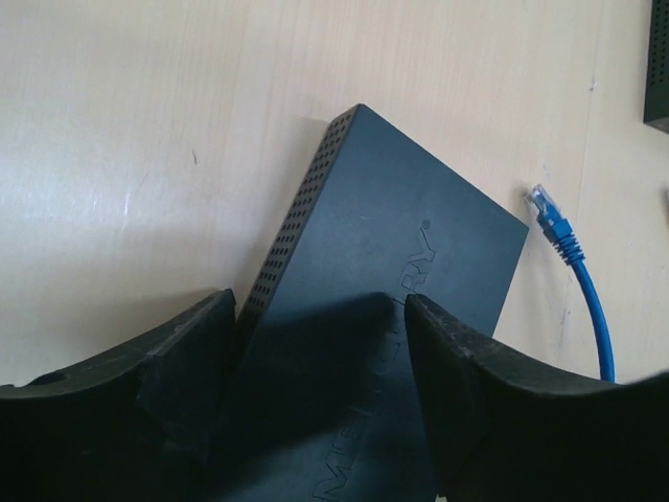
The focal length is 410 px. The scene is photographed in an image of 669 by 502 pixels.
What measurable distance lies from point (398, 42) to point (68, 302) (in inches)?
6.60

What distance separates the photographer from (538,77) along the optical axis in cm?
22.3

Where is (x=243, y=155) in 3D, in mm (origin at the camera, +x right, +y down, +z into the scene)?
(-35, -38, 154)

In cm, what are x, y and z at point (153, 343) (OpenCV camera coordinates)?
(-4.4, 2.1, 9.6)

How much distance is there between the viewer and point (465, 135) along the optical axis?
0.200 m

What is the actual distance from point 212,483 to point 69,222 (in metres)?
0.093

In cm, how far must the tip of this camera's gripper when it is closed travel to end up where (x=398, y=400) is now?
4.7

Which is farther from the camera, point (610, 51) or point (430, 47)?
point (610, 51)

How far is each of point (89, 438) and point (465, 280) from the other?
0.457 ft

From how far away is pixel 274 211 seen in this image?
159 millimetres

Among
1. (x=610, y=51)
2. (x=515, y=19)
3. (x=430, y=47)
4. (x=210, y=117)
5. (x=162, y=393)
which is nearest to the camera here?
(x=162, y=393)

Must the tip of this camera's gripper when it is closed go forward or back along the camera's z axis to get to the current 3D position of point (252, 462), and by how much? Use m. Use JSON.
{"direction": "back", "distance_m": 0.023}

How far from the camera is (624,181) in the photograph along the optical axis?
0.258 metres

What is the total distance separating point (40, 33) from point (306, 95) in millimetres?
89

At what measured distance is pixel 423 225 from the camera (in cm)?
15.7

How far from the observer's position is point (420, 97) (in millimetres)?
188

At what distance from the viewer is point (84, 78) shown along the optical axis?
131 millimetres

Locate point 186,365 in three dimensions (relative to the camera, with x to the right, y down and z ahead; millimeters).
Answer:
(-37, 27, 101)

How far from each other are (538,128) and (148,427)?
0.230m

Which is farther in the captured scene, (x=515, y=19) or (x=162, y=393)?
(x=515, y=19)

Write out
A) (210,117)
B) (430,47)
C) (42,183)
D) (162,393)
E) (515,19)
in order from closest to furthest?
(162,393) → (42,183) → (210,117) → (430,47) → (515,19)

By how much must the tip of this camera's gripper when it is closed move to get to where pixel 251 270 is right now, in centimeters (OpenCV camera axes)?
(-2.7, -1.1, 0.6)

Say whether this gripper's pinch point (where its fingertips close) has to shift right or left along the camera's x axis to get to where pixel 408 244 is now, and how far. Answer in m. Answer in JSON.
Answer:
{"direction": "right", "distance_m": 0.032}

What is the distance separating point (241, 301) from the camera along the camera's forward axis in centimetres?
15.4

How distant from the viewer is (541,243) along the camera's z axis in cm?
22.5

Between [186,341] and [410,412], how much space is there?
9.2 centimetres

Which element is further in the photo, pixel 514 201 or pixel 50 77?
pixel 514 201
